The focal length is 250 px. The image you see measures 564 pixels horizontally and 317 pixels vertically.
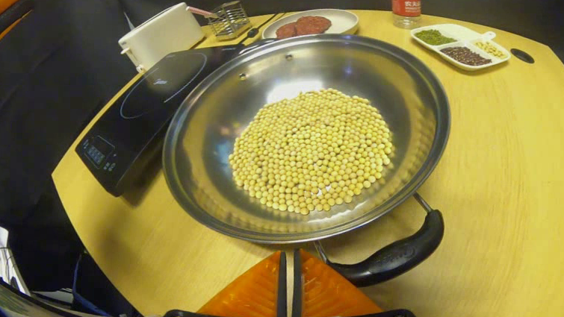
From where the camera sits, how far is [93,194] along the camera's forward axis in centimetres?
31.6

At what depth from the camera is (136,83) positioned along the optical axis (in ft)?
1.364

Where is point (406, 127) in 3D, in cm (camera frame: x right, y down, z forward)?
(11.6, -3.2, 20.2)

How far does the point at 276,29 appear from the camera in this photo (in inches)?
18.44

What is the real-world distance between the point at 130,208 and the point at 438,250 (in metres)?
0.354

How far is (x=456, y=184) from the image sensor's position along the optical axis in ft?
0.596

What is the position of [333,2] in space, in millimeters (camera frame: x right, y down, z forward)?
(135, -470, 500)

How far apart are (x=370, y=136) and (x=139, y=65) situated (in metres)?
0.581

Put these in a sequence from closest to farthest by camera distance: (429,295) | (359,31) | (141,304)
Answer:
(429,295)
(141,304)
(359,31)

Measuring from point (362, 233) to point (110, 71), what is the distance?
1.174m

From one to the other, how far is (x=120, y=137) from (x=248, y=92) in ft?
0.678

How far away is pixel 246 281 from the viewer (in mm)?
104

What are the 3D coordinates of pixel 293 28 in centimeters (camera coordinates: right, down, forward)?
(2.3, -31.5, 44.4)

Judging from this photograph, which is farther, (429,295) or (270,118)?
(270,118)

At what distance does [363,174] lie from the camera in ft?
0.672

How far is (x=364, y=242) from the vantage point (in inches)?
7.09

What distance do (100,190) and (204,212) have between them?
28.4 centimetres

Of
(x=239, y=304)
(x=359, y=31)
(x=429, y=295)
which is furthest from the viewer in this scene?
(x=359, y=31)

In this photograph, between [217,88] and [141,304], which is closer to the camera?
[141,304]

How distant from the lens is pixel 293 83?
0.293 meters

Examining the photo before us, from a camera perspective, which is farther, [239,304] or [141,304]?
[141,304]

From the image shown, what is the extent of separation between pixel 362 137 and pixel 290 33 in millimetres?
346

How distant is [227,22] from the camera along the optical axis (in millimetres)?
508
